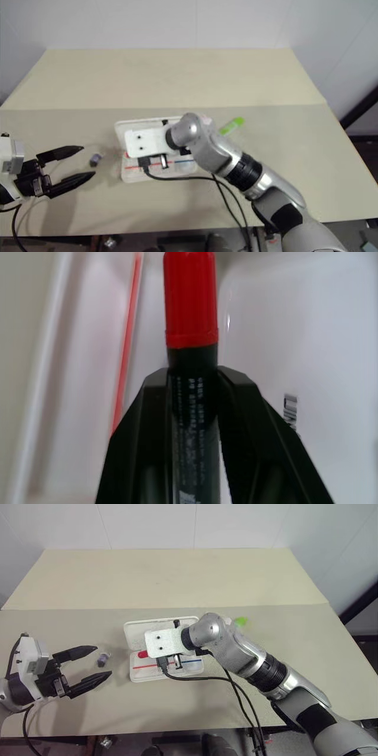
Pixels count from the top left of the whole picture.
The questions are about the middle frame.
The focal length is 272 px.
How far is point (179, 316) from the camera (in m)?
0.085
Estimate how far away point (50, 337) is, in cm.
13.3
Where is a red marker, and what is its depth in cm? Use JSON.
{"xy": [190, 303], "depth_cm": 8.4}
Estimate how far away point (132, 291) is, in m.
0.154
